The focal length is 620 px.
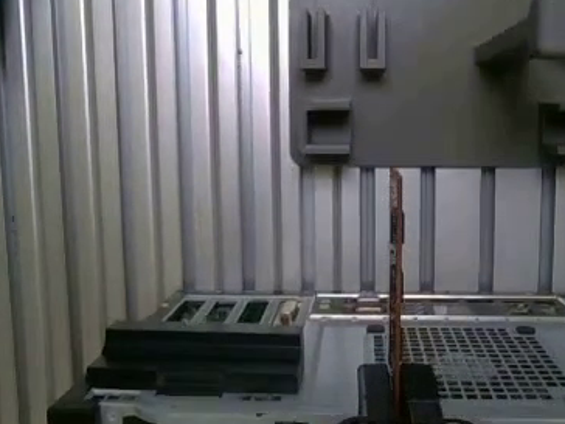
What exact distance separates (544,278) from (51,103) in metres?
0.341

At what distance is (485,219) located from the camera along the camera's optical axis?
0.392 m

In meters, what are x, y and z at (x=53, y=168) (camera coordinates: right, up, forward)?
(-0.148, 0.029, 0.415)

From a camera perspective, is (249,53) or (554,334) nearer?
(554,334)

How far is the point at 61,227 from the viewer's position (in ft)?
1.376

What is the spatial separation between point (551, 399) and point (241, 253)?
0.725ft

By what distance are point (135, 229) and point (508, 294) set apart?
25.0cm

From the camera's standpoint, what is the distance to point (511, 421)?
0.232 meters

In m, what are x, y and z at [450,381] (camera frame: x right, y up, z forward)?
(0.075, -0.075, 0.268)

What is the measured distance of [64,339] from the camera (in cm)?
43.1

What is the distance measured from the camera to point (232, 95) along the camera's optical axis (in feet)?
1.302

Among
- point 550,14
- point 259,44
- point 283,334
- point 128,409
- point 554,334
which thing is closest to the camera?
point 550,14

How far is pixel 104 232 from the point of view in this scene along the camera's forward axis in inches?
16.44

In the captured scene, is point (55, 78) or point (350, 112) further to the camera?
point (55, 78)

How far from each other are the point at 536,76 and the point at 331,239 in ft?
0.545

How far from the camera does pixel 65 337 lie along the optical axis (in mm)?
431

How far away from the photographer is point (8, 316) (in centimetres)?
43.3
